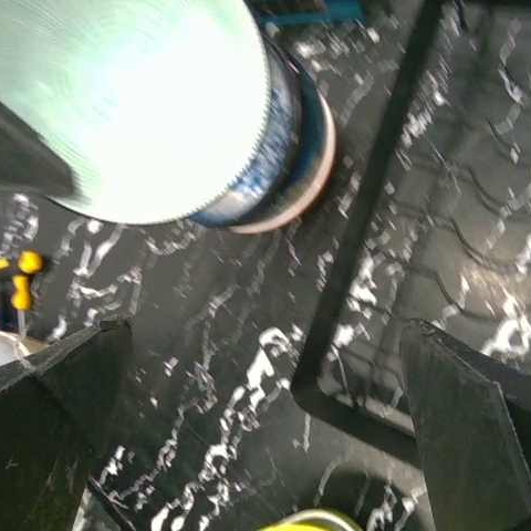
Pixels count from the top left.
approach-axis distance from the jaw tips to the blue-and-white patterned bowl near (252, 190): 5.0 inches.
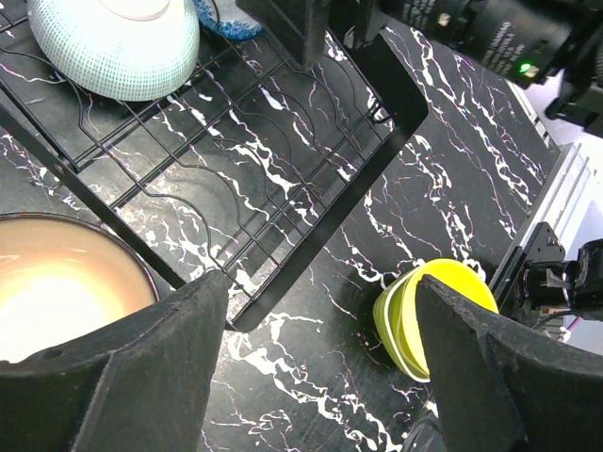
approach-axis distance from the jaw tips to the beige bowl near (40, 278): 1.7 inches.
